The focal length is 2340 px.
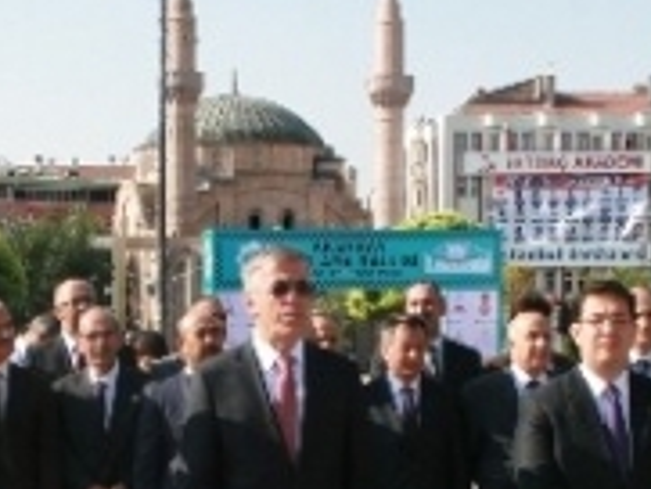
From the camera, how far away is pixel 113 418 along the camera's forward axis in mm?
10919

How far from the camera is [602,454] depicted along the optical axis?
788 centimetres

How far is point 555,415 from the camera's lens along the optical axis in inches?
313

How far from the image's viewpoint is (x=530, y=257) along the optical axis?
200 feet

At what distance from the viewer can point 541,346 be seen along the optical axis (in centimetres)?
1059

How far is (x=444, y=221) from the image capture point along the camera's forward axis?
253 ft

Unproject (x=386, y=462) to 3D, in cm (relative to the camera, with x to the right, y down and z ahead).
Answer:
(24, 87, 944)

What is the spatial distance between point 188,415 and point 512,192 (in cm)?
5654

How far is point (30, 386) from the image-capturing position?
9498 millimetres

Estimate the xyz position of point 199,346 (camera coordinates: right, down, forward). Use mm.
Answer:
(-571, 464, 10611)

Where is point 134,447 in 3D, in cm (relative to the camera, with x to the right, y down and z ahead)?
(-86, 92, 1062)

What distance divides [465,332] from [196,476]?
15.9 meters

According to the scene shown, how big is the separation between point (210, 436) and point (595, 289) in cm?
143

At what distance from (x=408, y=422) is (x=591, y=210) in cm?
5195

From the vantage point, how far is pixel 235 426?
7586 millimetres

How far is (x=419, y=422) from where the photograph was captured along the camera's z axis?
10.6 metres

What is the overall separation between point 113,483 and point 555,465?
3475 mm
